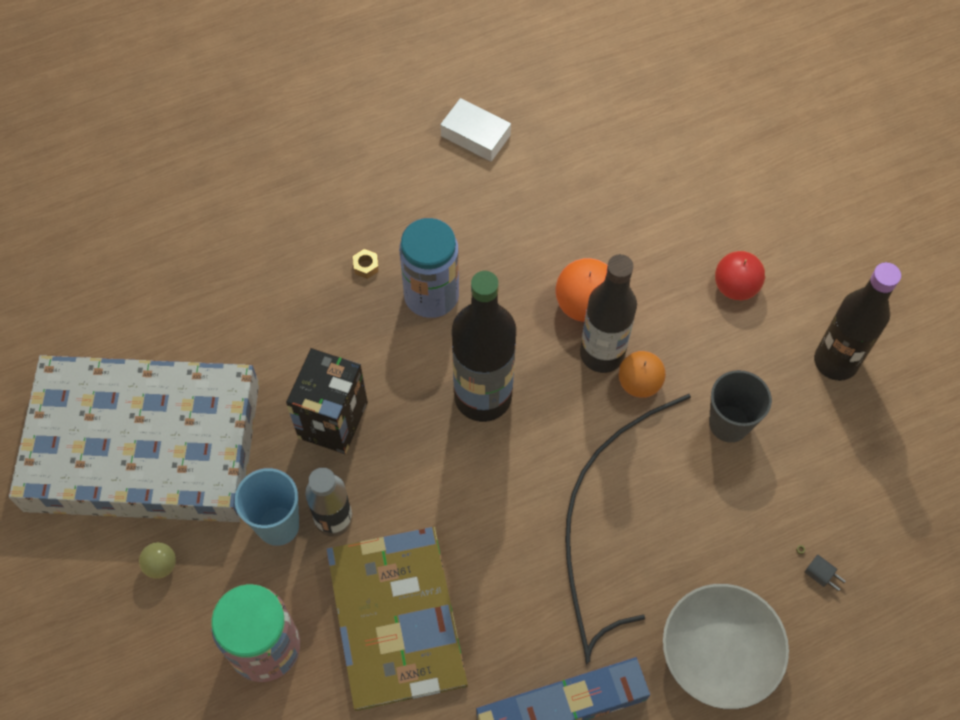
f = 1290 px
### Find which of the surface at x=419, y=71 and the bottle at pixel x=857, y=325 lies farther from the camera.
surface at x=419, y=71

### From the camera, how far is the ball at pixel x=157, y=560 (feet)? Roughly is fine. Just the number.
5

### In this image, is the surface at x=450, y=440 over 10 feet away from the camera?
no

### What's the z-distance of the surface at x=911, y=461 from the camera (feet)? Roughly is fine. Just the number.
5

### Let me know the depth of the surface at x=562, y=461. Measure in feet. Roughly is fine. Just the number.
5

